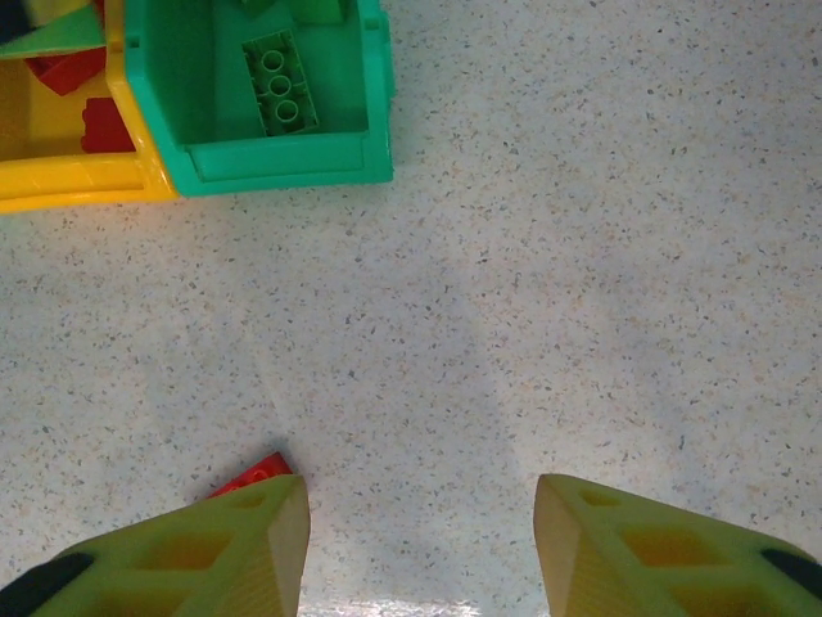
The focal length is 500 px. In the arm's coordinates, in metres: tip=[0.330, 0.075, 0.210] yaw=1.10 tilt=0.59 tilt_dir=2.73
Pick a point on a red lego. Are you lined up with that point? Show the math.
Red lego: pixel (107, 134)
Going straight down, the gripper lands at: (432, 419)
Offset right in the picture ≈ -0.179 m
Offset up in the picture ≈ 0.159 m
Picture right, in the arm's axes = (cos(yaw), sin(yaw)) = (cos(1.10), sin(1.10)) = (0.454, 0.891)
Picture up, in the arm's axes = (-sin(yaw), cos(yaw)) = (-0.891, 0.454)
Move = offset right * picture right + offset up * picture up = -0.179 * (0.454, 0.891) + 0.159 * (-0.891, 0.454) = (-0.223, -0.087) m
Target = tip + move = (0.330, 0.075) + (-0.223, -0.087) = (0.107, -0.012) m
Length of the move = sqrt((-0.223)^2 + (-0.087)^2) = 0.239 m
Lined up (within 0.02 m)? 0.239 >= 0.02, so no
